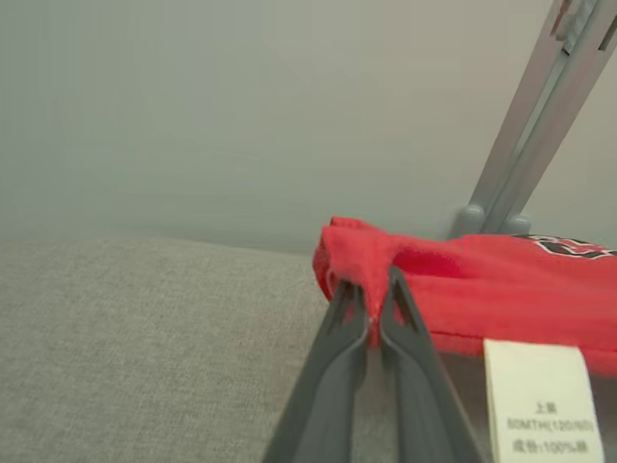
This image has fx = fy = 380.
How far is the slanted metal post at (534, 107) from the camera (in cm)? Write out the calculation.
Real size ≈ 7.9 cm
Endpoints: (513, 97), (571, 125)
Apparent size = sqrt((571 - 513)^2 + (125 - 97)^2) = 64 px
Depth = focal length * real size / apparent size = 380 * 7.9 / 64 = 46.9 cm
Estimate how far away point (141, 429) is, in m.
0.166
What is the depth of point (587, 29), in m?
0.386
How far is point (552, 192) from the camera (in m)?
0.515
